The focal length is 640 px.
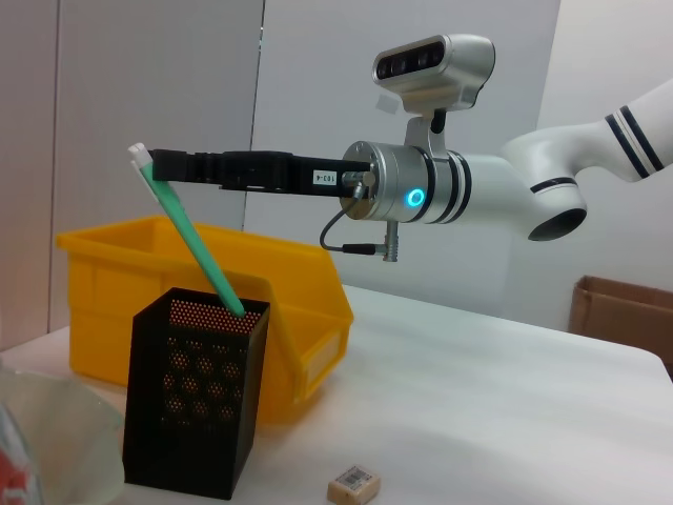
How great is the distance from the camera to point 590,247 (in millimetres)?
2786

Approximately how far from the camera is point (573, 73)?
8.606ft

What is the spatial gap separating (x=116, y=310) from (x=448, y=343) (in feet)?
1.28

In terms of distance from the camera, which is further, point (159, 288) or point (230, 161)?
point (159, 288)

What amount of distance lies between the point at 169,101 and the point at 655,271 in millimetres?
2548

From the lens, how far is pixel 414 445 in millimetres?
502

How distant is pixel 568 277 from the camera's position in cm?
282.6

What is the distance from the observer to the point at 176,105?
2.488 feet

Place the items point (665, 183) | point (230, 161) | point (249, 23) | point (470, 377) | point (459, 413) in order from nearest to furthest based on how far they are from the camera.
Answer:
1. point (230, 161)
2. point (459, 413)
3. point (470, 377)
4. point (249, 23)
5. point (665, 183)

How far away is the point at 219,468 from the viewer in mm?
398

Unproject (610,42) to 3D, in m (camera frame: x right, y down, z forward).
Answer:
(1.111, -0.842, 2.557)

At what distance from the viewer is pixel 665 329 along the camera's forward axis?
262.2 centimetres

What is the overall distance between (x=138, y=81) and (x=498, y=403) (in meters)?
0.49

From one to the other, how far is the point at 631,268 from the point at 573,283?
239 millimetres

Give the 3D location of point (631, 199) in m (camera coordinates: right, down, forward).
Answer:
(1.264, -0.235, 2.707)

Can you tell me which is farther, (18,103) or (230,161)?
(18,103)

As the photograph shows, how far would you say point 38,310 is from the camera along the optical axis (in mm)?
604
